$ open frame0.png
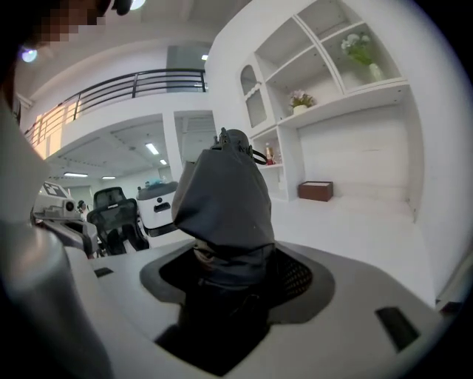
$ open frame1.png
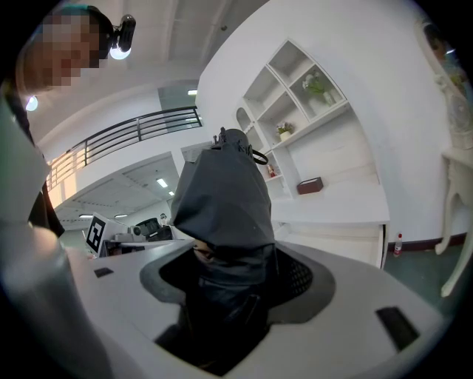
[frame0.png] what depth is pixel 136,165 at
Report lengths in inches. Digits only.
137.4
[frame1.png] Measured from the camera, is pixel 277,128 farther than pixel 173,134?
No
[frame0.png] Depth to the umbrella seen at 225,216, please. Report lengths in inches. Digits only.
2.9
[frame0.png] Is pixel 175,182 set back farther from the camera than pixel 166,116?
No
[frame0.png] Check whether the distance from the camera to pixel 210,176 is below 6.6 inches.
Yes
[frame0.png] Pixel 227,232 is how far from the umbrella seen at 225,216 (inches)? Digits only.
0.4
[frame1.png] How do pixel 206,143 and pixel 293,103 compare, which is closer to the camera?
pixel 293,103
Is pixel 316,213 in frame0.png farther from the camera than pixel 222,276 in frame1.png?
Yes
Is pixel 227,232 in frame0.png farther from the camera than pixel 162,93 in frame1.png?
No
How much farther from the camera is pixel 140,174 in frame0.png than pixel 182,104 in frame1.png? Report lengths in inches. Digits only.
23.0
